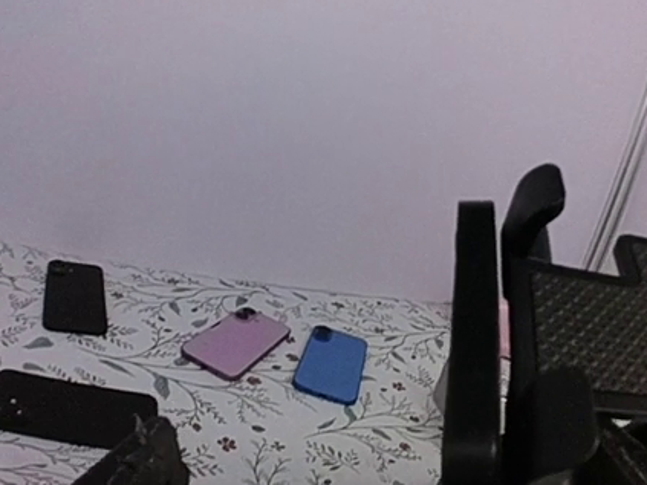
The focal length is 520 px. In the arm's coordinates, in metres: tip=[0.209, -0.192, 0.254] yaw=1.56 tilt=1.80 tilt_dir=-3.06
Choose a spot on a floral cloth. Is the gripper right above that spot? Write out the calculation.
Floral cloth: pixel (299, 475)
Where the gripper would land: (379, 449)
Error right in the image ~ 0.016 m, after correcting for the viewing angle (in raw pixels, the point is left of the landing spot)
Error up in the image ~ 0.251 m, after correcting for the viewing angle (in raw pixels, the point is below the landing spot)
Image right, in the arm's axes = (cos(yaw), sin(yaw)) = (cos(1.56), sin(1.56)) = (0.011, 1.000)
Image up, in the arm's axes = (-sin(yaw), cos(yaw)) = (-1.000, 0.011)
Move = error right * image right + error up * image up = 0.016 * (0.011, 1.000) + 0.251 * (-1.000, 0.011) = (-0.251, 0.019) m
Target = tip + move = (0.209, -0.192) + (-0.251, 0.019) = (-0.042, -0.173) m
Length of the move = sqrt((-0.251)**2 + 0.019**2) = 0.252 m
Lined up (within 0.02 m)? 0.252 >= 0.02, so no
